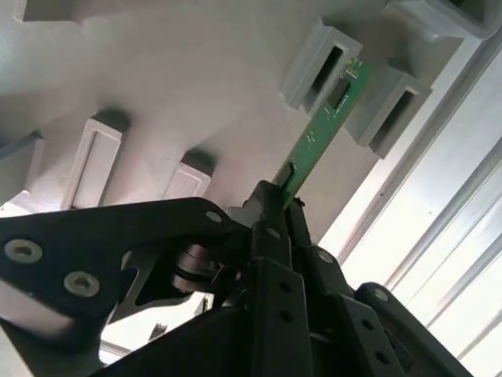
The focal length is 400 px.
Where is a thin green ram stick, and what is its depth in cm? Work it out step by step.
Position in the image: (324, 125)
Endpoints: (281, 193), (364, 64)
Span in pixels = sqrt((364 - 281)**2 + (193 - 64)**2) = 153 px
Physical span ~ 5.7 cm
Distance = focal length * physical span / span in pixels = 400 * 5.7 / 153 = 14.9 cm
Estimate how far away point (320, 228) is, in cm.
22.4
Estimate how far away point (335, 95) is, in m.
0.152
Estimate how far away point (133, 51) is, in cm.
18.0
